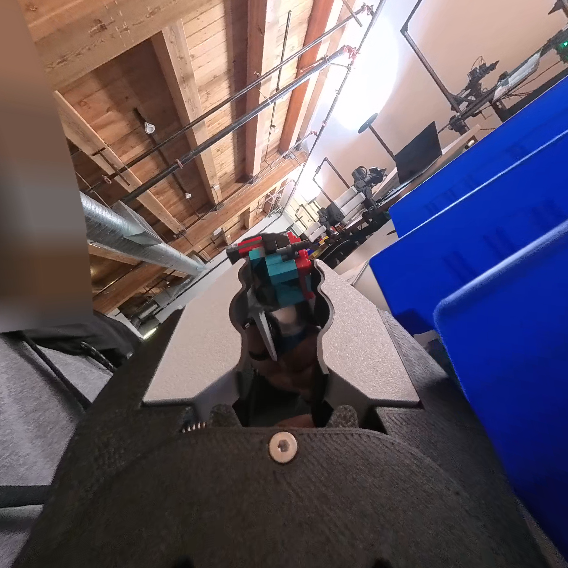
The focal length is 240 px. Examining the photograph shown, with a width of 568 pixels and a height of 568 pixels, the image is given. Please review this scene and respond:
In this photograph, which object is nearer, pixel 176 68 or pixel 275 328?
pixel 275 328

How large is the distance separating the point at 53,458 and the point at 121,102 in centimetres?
367.6

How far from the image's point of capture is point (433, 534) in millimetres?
40

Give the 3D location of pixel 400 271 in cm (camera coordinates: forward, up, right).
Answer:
(16.9, 0.9, 8.3)

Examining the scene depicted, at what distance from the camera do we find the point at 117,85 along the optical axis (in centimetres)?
248.9

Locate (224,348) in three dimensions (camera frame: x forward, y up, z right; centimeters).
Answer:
(7.7, -2.1, -1.9)

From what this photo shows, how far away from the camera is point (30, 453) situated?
15.3 centimetres

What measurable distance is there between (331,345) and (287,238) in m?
0.08

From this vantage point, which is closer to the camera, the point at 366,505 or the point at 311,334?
the point at 366,505

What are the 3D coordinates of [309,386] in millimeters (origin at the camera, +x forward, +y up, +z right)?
(241, -104, 26)

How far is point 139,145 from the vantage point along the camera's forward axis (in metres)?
3.24

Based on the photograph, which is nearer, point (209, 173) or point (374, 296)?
point (374, 296)

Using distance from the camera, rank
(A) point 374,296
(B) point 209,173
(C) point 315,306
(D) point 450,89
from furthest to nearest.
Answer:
1. (B) point 209,173
2. (D) point 450,89
3. (A) point 374,296
4. (C) point 315,306

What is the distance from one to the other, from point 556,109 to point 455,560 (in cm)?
38.4

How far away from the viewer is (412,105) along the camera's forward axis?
11.613 feet

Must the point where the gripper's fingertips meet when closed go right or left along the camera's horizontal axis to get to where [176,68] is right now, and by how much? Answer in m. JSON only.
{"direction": "left", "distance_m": 1.096}

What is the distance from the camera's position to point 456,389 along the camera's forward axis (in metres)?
0.07

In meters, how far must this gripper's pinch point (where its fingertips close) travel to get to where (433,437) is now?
0.12

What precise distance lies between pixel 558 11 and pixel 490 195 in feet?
12.38

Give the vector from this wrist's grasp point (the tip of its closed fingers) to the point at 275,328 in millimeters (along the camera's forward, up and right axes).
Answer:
(90, -60, -7)

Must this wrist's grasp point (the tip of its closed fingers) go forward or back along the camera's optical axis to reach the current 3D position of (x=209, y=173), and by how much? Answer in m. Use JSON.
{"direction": "forward", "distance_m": 4.326}

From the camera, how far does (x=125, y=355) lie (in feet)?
0.99

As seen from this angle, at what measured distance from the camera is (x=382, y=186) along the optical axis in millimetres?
1772

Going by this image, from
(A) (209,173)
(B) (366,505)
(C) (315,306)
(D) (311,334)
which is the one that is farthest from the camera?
(A) (209,173)

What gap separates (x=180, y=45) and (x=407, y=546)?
336.4 cm

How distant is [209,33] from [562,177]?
3869 millimetres

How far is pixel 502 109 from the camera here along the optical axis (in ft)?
8.49
